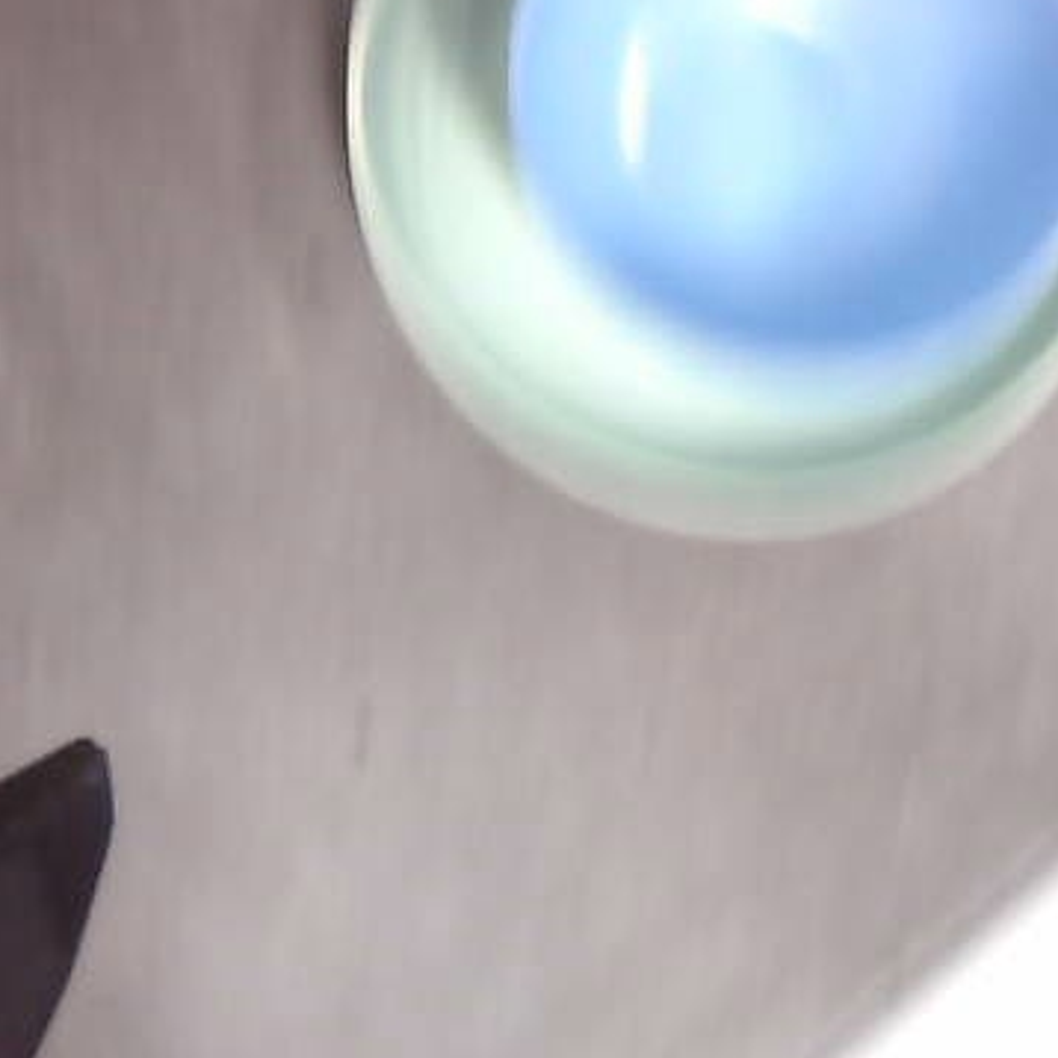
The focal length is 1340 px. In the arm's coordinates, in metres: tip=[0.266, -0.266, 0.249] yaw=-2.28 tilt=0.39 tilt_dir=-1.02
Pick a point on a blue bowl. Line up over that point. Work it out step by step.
Blue bowl: at (811, 90)
Where the gripper would land: (510, 577)
Error right in the image ≈ 0.080 m
Error up in the image ≈ 0.127 m
Image right, in the arm's axes = (cos(yaw), sin(yaw)) = (cos(-2.28), sin(-2.28)) = (-0.651, -0.759)
Image up, in the arm's axes = (-sin(yaw), cos(yaw)) = (0.759, -0.651)
Move = error right × image right + error up × image up = 0.080 × (-0.651, -0.759) + 0.127 × (0.759, -0.651) = (0.044, -0.143) m
Target = tip + move = (0.266, -0.266) + (0.044, -0.143) = (0.310, -0.409) m
Distance to move = √(0.044² + (-0.143)²) = 0.150 m
Already lined up (within 0.02 m)? 0.150 ≥ 0.02, so no
